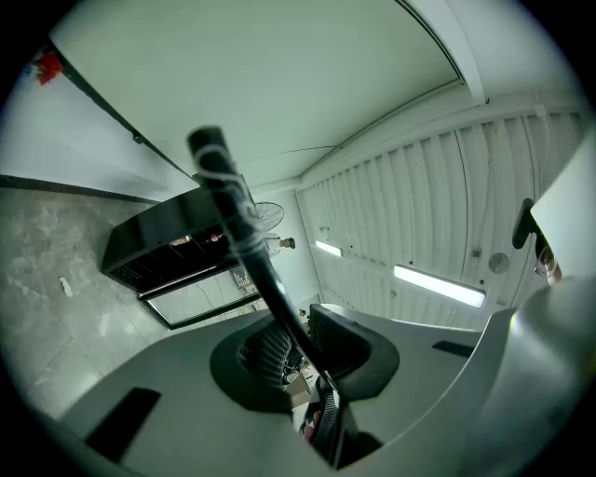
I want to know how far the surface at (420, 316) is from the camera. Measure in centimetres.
The surface at (420, 316) sits about 165.5 centimetres away.

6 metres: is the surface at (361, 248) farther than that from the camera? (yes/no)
No

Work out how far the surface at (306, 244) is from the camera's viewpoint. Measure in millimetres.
Approximately 4650 millimetres.

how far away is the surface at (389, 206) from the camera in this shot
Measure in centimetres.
That's 174.9 centimetres.

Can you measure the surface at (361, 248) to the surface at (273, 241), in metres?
Around 1.706 metres, point to point.

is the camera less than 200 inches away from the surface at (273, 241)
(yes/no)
Yes

